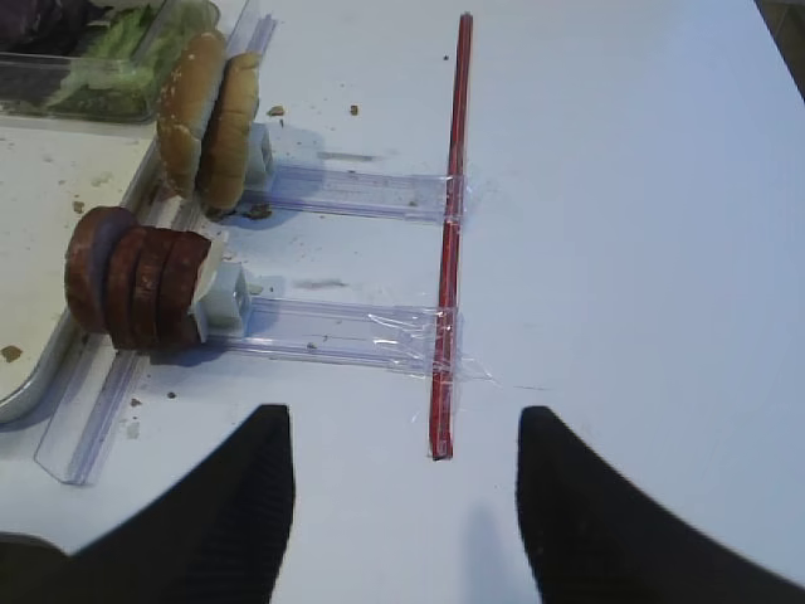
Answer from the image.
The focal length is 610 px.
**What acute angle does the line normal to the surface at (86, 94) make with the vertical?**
87 deg

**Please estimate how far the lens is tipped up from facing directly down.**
35 deg

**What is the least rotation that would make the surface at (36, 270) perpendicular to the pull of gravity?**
0 deg

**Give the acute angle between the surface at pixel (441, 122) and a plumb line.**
90 deg

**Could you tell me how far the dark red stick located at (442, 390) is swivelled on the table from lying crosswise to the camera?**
85 deg

